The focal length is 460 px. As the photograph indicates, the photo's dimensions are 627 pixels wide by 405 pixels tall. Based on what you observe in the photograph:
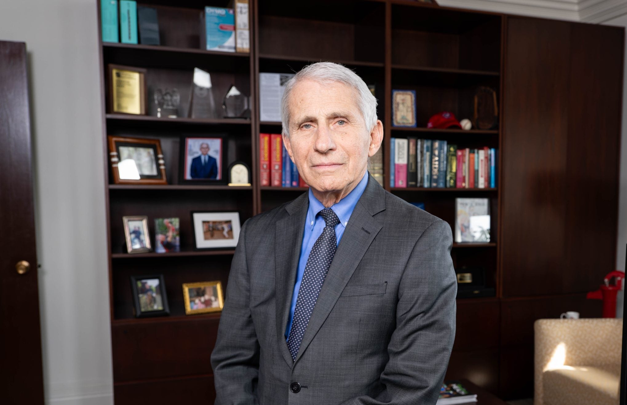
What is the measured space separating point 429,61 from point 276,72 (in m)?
1.18

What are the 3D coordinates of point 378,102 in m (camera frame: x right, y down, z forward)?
(0.41, -0.64, 2.92)

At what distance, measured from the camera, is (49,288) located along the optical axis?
2.85 meters

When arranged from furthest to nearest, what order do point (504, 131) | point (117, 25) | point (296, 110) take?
point (504, 131) > point (117, 25) > point (296, 110)

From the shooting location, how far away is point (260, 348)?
123 cm

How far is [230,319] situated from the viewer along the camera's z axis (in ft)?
4.07

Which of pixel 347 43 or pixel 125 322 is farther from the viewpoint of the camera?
pixel 347 43

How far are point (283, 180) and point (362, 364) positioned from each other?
1.84 meters

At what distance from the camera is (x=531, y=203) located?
3057 mm

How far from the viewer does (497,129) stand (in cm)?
304

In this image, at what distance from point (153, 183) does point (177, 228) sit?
1.03 feet

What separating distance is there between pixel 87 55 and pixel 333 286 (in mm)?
2521

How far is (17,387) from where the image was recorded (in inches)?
105

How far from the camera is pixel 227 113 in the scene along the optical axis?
8.97 ft

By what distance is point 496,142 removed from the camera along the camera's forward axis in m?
3.05

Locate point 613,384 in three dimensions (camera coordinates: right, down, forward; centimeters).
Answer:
(144, 88, 221)

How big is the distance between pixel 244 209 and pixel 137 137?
0.76m

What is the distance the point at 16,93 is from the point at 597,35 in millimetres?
3689

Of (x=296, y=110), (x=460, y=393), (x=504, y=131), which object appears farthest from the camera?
(x=504, y=131)

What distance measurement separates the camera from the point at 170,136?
288 cm

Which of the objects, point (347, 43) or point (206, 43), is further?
point (347, 43)

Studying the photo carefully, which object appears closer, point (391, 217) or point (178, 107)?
point (391, 217)

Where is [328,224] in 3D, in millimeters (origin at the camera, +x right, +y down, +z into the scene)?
(39, 57, 1202)
